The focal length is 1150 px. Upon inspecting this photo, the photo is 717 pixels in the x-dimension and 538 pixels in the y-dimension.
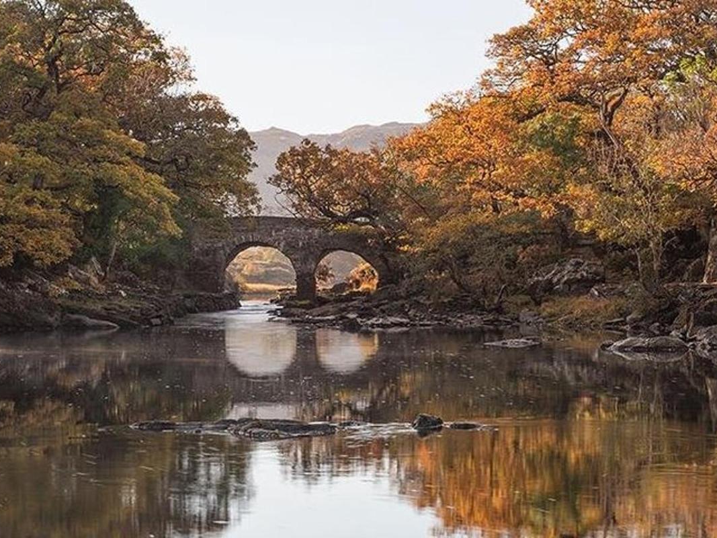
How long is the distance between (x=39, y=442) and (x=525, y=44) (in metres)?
40.5

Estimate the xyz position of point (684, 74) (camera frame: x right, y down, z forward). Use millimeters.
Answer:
(13658, -8125, 48257)

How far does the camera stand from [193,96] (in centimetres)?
7961

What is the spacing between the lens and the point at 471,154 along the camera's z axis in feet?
222

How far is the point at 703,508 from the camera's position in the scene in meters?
15.6

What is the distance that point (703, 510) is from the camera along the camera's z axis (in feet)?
50.7

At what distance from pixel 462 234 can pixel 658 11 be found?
20522mm

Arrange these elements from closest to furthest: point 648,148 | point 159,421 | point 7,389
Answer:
point 159,421
point 7,389
point 648,148

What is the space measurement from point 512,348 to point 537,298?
2090 cm

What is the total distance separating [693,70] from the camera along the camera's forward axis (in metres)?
46.0

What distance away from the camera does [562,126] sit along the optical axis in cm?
5695

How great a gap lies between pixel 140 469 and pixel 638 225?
121 feet

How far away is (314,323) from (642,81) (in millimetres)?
24755

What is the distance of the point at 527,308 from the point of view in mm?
63820

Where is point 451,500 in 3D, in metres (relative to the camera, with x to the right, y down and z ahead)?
(1.32, 3.28, 16.34)

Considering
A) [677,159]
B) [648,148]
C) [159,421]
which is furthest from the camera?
[648,148]

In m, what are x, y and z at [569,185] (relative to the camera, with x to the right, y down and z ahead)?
(10.44, -4.14, 56.92)

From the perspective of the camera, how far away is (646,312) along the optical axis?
52.3 m

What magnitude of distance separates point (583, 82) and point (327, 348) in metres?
17.6

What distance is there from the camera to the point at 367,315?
227ft

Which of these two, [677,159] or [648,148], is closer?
[677,159]

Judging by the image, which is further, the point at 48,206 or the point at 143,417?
the point at 48,206

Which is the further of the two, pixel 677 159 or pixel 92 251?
pixel 92 251
